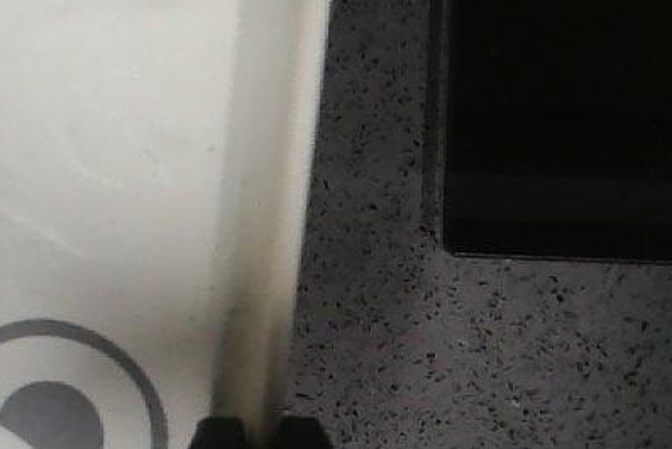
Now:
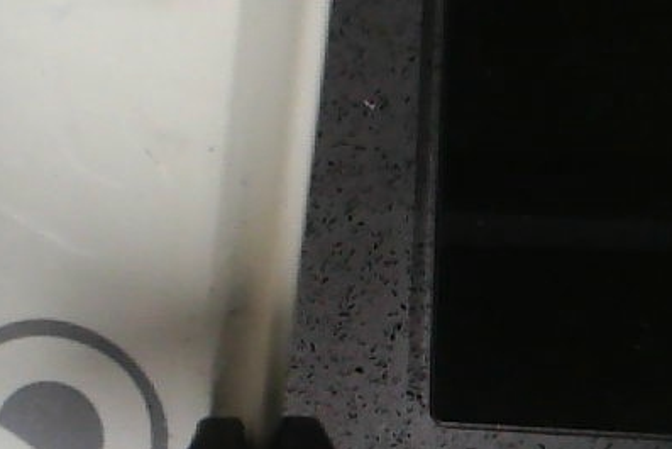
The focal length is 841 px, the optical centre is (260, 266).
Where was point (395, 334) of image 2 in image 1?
[408, 173]
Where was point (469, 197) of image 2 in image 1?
[483, 34]
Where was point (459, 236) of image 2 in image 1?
[473, 73]
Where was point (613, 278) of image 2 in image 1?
[626, 111]
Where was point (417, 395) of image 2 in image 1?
[430, 231]
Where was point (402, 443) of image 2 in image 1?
[415, 279]
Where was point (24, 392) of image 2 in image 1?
moved
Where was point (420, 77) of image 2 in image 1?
out of view
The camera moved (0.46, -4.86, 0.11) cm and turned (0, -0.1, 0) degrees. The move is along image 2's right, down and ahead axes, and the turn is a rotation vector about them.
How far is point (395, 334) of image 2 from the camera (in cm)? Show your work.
Same point in image 1: (408, 173)
Lens distortion: small
With the camera's turn undone = (408, 173) rotated by (0, 0.1, 0) degrees = (410, 173)
Parallax in y = 173 − 334 = -161 px
Pixels from centre = 173 − 266 = -93 px
Depth = (focal length × move down − pixels from centre × move ahead) / parallax = (841 × (-4.86) − (-93) × 0.11) / (-161) = (-4087.26 − (-10.23)) / (-161) = -4077.03 / (-161) = 25.3 cm
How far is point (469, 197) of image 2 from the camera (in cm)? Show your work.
Same point in image 1: (483, 34)
Lens distortion: small
With the camera's turn undone = (483, 34) rotated by (0, 0.1, 0) degrees = (485, 34)
Parallax in y = 34 − 197 = -163 px
Pixels from centre = 34 − 266 = -232 px
Depth = (focal length × move down − pixels from centre × move ahead) / parallax = (841 × (-4.86) − (-232) × 0.11) / (-163) = (-4087.26 − (-25.52)) / (-163) = -4061.74 / (-163) = 24.9 cm
